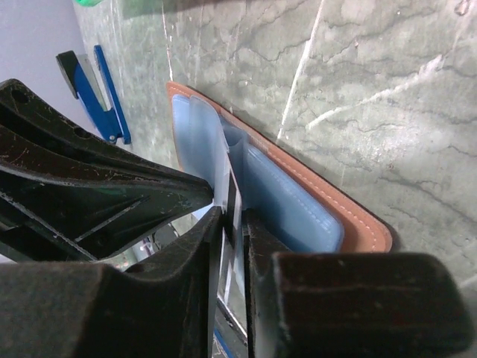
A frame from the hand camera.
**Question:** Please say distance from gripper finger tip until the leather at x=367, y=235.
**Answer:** 72 millimeters

